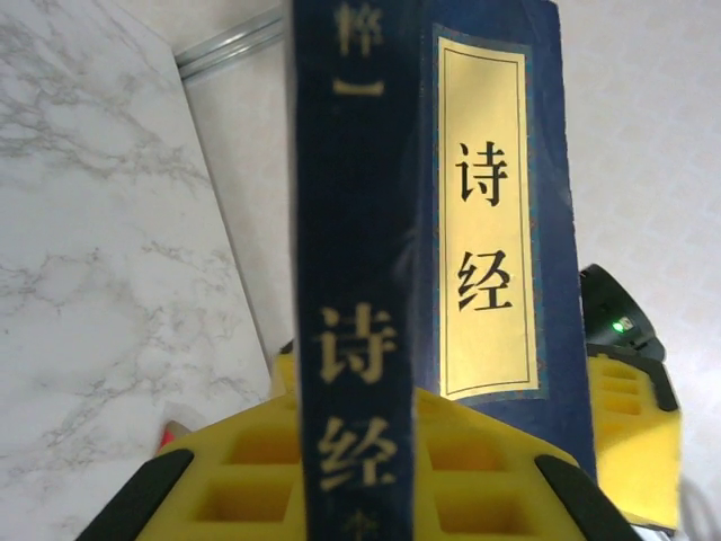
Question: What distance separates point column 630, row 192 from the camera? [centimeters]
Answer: Approximately 54.0cm.

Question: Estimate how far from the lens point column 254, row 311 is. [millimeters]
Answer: Approximately 709mm.

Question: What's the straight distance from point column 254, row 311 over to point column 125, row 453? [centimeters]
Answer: Approximately 35.1cm.

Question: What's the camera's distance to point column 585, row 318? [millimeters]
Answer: Approximately 254mm.

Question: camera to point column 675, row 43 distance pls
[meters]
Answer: Approximately 0.522m.

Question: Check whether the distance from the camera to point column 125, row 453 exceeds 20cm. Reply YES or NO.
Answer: YES.

